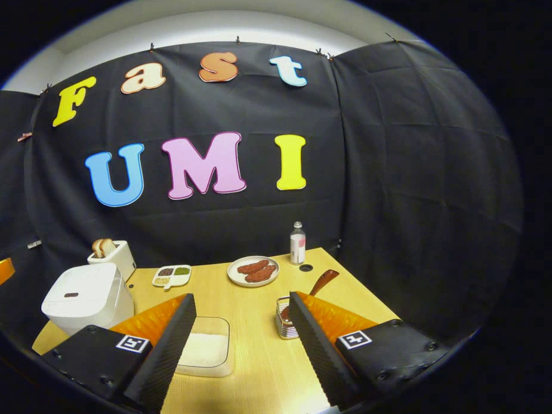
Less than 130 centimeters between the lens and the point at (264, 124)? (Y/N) Y
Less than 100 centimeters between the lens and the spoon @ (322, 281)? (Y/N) Y
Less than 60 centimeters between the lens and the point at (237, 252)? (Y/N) N
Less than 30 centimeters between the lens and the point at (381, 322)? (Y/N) N
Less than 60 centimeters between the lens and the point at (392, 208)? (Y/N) N
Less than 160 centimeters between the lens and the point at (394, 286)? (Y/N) Y
